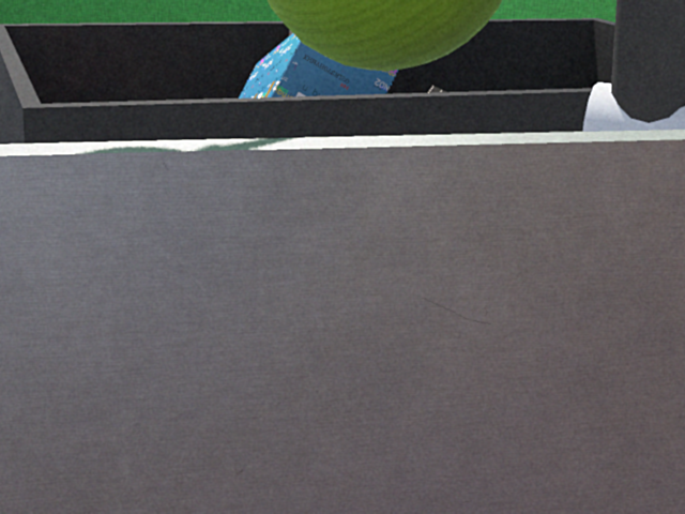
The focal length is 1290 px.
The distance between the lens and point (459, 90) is 1.3 m.
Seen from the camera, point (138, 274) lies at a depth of 0.5 m.
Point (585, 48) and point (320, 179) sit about 0.8 m from each other.
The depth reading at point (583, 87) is 1.3 m.
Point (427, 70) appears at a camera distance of 1.3 m.
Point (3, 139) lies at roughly 1.0 m from the camera.
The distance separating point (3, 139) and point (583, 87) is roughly 0.6 m.
